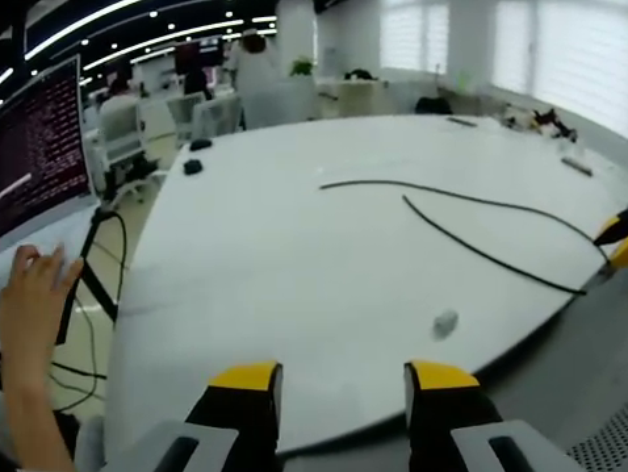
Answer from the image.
Which is closer: pixel (516, 95), pixel (322, 69)?
A) pixel (322, 69)
B) pixel (516, 95)
Answer:
B
Does pixel (159, 316) or pixel (497, 66) sit farther from the camera?
A) pixel (159, 316)
B) pixel (497, 66)
Answer:
B
What is the depth value of pixel (415, 349)?
A) 281mm
B) 150mm
Answer:
A
What's the camera's distance to pixel (430, 175)?
A) 1046mm
B) 414mm
C) 658mm
Answer:
C
From the camera, how far is pixel (218, 430)?
A) 38mm
B) 62mm
Answer:
B
What's the as-the-crow-flies distance from pixel (218, 430) to pixel (159, 316)?
A) 350mm
B) 219mm
Answer:
A
